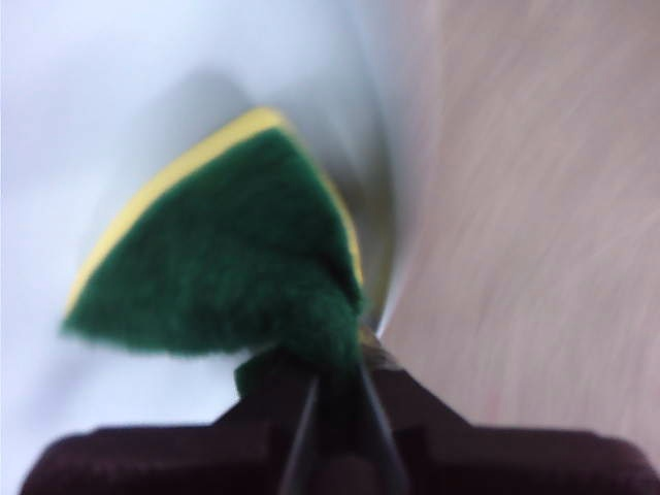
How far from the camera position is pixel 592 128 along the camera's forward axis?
34.9cm

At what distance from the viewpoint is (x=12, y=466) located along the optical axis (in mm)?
184

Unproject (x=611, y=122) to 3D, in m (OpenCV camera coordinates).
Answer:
(0.209, -0.095, 0.357)

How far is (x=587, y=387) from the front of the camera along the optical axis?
0.33m

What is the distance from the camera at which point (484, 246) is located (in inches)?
11.86

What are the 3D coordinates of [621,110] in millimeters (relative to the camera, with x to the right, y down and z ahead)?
(220, -105, 363)

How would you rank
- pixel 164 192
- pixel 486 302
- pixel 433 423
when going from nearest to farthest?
pixel 433 423, pixel 164 192, pixel 486 302

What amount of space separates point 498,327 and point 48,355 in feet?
0.81

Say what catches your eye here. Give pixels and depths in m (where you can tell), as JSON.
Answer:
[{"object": "cloth", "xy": [228, 259]}, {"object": "pale plate", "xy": [94, 103], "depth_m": 0.209}]

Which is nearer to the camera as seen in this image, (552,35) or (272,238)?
(272,238)

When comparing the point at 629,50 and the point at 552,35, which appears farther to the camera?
the point at 629,50

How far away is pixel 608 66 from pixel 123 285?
0.38m

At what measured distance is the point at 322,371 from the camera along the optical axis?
0.10 metres

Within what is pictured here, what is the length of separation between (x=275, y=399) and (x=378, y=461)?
2.2cm

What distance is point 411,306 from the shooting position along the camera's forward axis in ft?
0.91

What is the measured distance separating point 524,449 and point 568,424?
12.16 inches

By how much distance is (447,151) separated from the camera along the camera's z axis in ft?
0.97

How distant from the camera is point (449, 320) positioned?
28.6 centimetres
